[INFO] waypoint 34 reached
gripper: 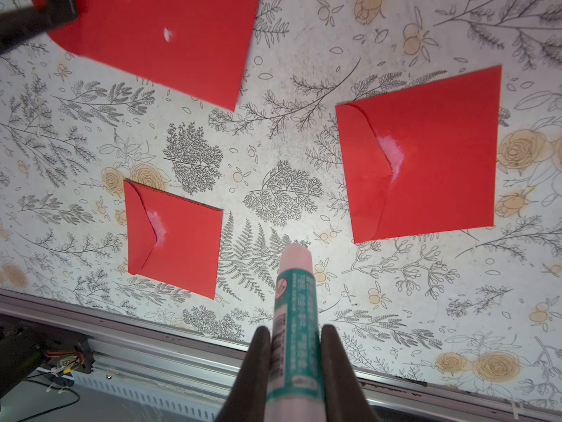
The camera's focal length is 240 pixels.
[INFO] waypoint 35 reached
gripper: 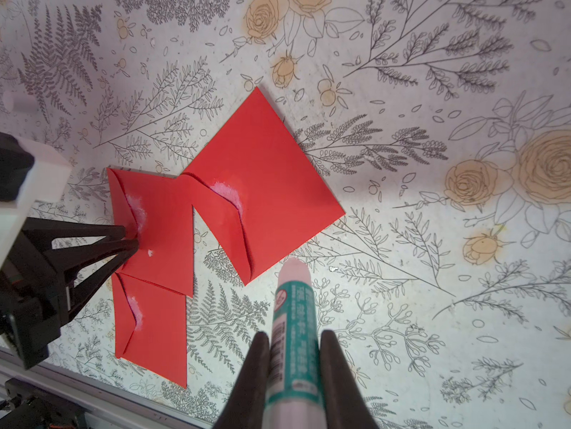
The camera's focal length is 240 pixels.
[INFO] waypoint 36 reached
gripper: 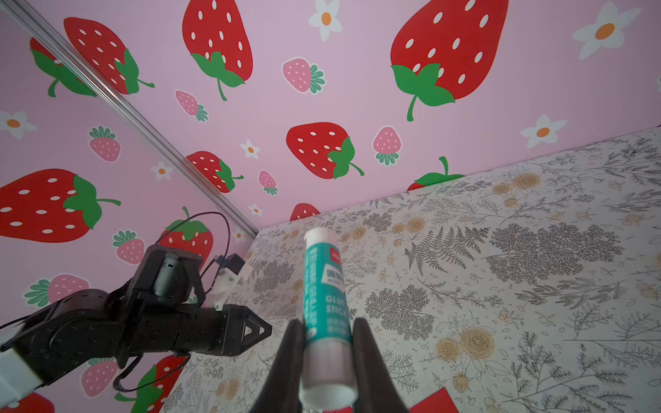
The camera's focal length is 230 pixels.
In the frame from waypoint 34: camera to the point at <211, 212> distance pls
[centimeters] About 24.0 centimeters from the camera.
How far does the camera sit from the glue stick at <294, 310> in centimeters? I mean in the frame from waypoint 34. It's 8.8 centimeters away.
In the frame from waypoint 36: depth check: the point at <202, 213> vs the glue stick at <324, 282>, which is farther The point at <202, 213> is more distant.
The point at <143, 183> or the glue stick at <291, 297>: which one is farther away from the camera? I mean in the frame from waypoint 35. The point at <143, 183>, it's more distant.
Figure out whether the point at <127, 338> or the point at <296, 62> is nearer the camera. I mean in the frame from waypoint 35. The nearer one is the point at <296, 62>.
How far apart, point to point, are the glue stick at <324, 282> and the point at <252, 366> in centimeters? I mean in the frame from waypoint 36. Roughly 52.3 centimeters in a straight line.
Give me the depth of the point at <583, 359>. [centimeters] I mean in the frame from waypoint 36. That's 25.4 centimeters.
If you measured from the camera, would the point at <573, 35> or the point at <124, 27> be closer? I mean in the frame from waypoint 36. It's the point at <573, 35>.
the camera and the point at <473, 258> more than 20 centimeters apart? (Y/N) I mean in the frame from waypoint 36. Y
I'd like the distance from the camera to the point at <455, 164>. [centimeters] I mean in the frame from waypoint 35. I'd estimate 15.0 centimeters.
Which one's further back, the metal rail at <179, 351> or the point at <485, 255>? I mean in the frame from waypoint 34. The metal rail at <179, 351> is the more distant one.
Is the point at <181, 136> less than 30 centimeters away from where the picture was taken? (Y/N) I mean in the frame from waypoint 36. N
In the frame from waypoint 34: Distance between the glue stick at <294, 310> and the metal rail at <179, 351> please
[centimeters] They're about 29.3 centimeters apart.
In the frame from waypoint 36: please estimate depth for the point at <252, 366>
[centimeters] The point at <252, 366> sits about 49.9 centimeters away.
